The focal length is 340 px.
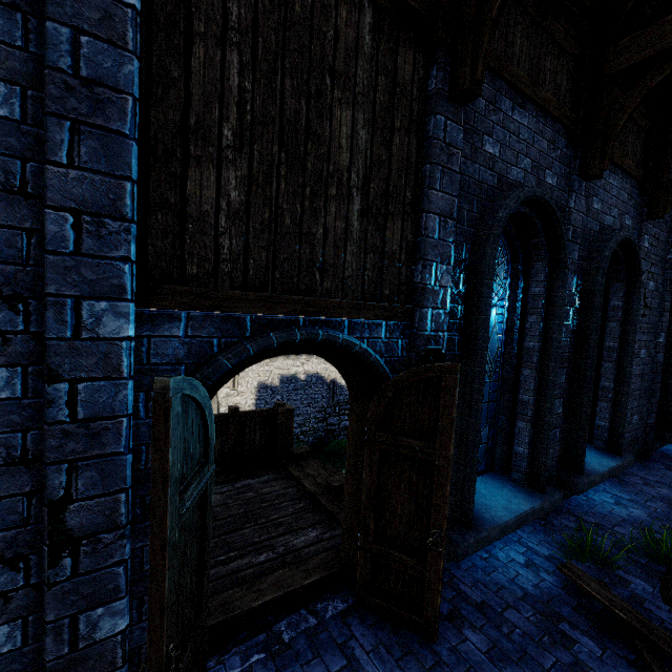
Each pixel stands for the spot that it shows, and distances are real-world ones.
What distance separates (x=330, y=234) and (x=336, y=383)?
2632cm

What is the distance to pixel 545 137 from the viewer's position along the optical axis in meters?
4.59

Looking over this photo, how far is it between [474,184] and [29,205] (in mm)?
3974

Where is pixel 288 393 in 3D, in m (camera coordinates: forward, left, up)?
(26.53, 3.77, -4.52)

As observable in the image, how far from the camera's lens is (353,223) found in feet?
10.2

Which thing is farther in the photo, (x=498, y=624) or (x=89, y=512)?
(x=498, y=624)

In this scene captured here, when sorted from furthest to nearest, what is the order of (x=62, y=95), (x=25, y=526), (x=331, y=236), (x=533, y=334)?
1. (x=533, y=334)
2. (x=331, y=236)
3. (x=25, y=526)
4. (x=62, y=95)

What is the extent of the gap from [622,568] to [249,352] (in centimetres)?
533

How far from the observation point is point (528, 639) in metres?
3.27

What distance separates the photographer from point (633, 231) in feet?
21.6

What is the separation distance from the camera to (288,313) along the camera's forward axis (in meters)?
2.78

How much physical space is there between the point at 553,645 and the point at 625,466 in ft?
15.3

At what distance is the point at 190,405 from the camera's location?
2135mm

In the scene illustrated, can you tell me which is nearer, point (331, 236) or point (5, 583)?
point (5, 583)

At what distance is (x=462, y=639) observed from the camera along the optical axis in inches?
127

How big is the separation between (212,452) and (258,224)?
5.85 feet

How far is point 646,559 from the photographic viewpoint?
452 centimetres

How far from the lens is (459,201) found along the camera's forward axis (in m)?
3.75

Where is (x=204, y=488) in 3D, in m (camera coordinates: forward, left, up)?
(2.40, 0.94, -1.09)

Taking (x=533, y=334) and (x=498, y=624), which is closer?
(x=498, y=624)

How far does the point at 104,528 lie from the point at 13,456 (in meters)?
0.68

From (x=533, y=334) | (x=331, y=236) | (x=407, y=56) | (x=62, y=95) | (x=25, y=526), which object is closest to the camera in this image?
(x=62, y=95)

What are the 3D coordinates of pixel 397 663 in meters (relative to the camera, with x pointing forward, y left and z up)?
(2.98, -0.54, -2.90)
